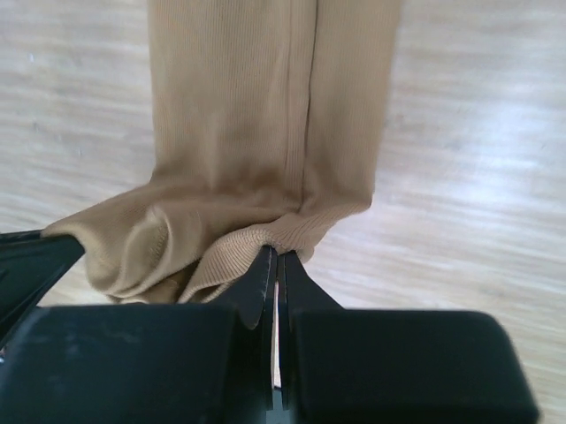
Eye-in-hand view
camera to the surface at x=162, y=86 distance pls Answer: 23.6 cm.
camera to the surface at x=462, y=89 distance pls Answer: 18.7 cm.
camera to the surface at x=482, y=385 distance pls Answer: 3.0 cm.
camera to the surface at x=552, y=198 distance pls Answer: 19.5 cm.
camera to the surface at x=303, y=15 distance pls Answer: 19.5 cm.
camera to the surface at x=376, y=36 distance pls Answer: 18.9 cm.
